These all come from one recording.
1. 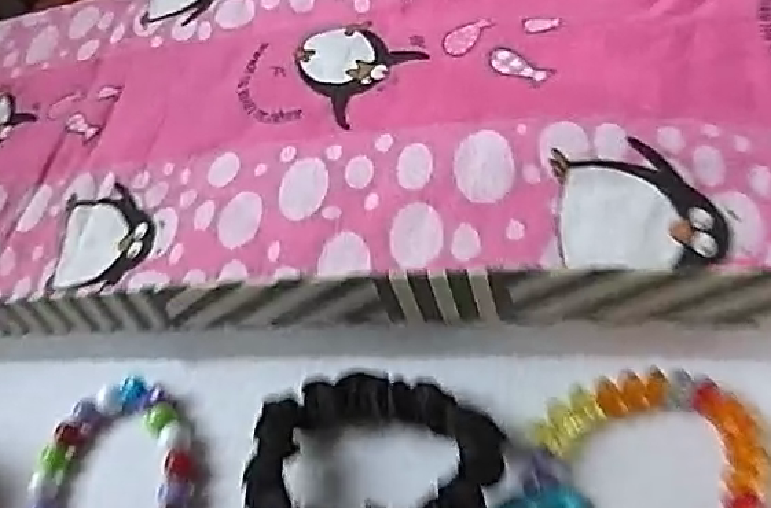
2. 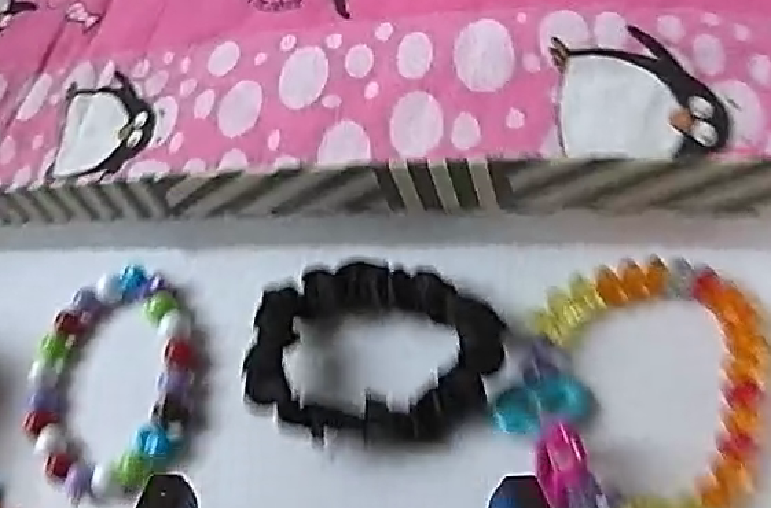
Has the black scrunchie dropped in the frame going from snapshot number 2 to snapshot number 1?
yes
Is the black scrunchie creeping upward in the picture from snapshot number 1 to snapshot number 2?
yes
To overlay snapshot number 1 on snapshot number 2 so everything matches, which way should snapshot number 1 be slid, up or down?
up
